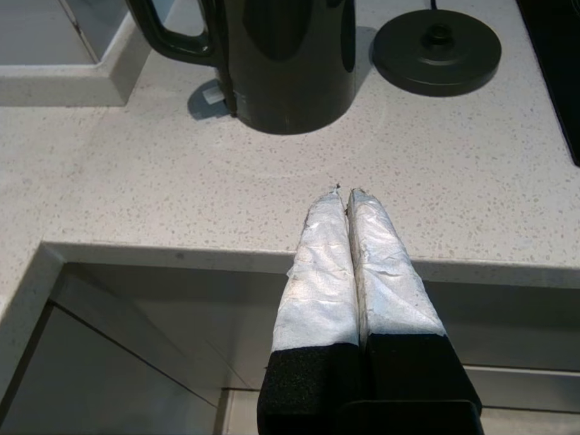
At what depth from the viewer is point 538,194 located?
345 millimetres

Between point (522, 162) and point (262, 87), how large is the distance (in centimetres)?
24.8

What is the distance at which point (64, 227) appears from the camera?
391 millimetres

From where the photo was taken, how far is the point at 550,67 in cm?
43.2

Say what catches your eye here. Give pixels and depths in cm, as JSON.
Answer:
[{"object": "electric kettle", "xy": [283, 56], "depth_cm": 34.4}]

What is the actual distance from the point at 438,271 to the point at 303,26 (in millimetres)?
227

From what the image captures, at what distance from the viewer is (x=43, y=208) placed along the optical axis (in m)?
0.41

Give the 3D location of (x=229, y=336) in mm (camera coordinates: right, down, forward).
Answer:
(-97, 195, 666)

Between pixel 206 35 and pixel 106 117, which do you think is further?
pixel 106 117

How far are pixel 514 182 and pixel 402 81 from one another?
0.16 meters

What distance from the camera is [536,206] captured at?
33.9 centimetres

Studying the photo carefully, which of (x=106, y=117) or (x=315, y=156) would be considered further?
(x=106, y=117)

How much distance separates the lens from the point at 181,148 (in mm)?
432

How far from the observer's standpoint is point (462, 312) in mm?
457

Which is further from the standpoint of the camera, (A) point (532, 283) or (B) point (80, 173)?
(B) point (80, 173)

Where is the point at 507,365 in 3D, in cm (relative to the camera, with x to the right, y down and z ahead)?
(35.1, 23.9, 63.3)

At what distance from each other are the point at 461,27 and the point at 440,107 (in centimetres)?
11.6

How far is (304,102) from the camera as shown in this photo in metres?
0.39
